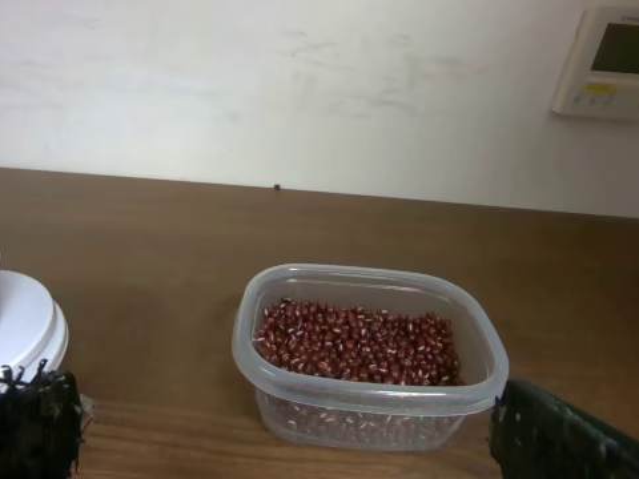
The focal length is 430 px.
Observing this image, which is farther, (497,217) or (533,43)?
(497,217)

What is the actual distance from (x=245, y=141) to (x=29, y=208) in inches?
11.15

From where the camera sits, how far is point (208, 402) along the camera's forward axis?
0.962ft

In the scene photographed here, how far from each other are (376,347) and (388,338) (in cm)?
1.4

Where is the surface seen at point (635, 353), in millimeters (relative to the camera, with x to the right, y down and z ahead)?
(277, 100, 394)

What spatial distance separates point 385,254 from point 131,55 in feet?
1.333

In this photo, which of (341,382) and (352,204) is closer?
(341,382)

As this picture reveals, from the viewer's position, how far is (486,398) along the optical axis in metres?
0.235

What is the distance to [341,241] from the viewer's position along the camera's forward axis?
1.688 feet

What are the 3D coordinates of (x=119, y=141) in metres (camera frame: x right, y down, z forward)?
(-0.281, -0.137, 0.588)

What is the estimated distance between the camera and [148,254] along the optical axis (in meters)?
0.443

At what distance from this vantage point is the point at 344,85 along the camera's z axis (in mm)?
566

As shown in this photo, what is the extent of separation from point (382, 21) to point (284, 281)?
38.5cm

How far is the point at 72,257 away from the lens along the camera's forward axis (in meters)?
0.422

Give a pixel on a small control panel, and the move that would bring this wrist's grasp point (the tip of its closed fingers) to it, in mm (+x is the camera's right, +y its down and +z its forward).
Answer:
(630, 61), offset (391, -255, 460)

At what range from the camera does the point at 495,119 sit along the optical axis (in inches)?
23.39

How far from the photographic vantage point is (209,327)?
0.360 m

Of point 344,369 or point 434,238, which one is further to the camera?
point 434,238
